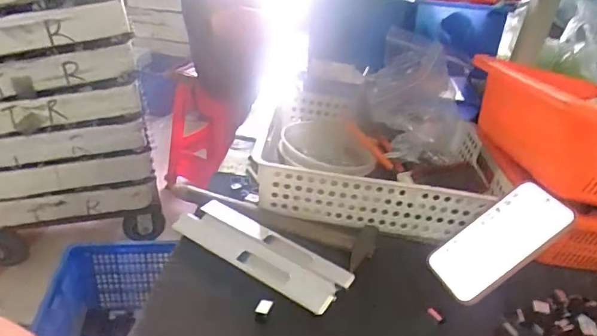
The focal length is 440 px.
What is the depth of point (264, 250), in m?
0.50
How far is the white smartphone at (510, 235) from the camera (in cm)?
51.2
